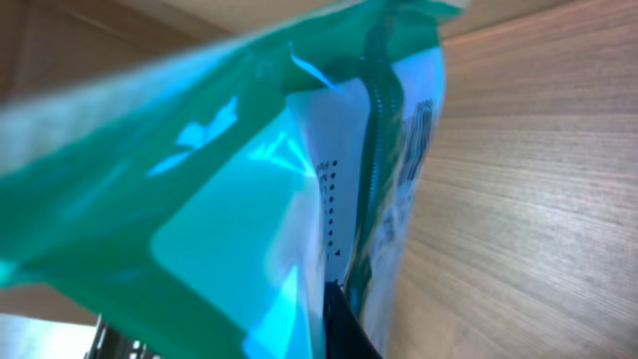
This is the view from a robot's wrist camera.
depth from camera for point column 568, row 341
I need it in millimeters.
203 mm
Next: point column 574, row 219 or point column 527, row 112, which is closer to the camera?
point column 574, row 219
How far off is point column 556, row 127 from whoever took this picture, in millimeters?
249 mm
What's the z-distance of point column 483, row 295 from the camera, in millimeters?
261 mm
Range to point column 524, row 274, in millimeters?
238 mm
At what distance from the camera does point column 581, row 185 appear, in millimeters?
222 mm
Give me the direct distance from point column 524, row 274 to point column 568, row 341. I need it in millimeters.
48 mm
